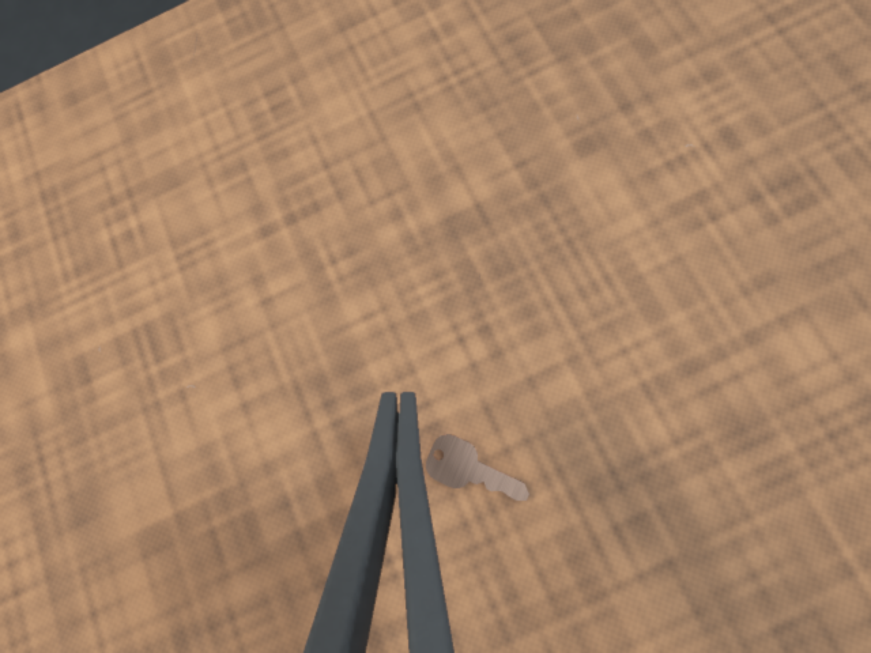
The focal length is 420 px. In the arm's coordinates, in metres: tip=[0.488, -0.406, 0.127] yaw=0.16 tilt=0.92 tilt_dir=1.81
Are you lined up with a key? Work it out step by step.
Key: at (468, 468)
Where the gripper would land if lowered vertically: (420, 412)
Offset right in the image ~ 0.019 m
Offset up in the image ~ -0.021 m
Image right, in the arm's axes = (cos(yaw), sin(yaw)) = (cos(0.16), sin(0.16)) = (0.987, 0.159)
Image up, in the arm's axes = (-sin(yaw), cos(yaw)) = (-0.159, 0.987)
Move = offset right * image right + offset up * image up = 0.019 * (0.987, 0.159) + (-0.021) * (-0.159, 0.987) = (0.022, -0.018) m
Goal = tip + move = (0.488, -0.406) + (0.022, -0.018) = (0.510, -0.424) m
Length of the move = sqrt(0.022**2 + (-0.018)**2) = 0.028 m
Lined up (within 0.02 m)? 0.028 >= 0.02, so no
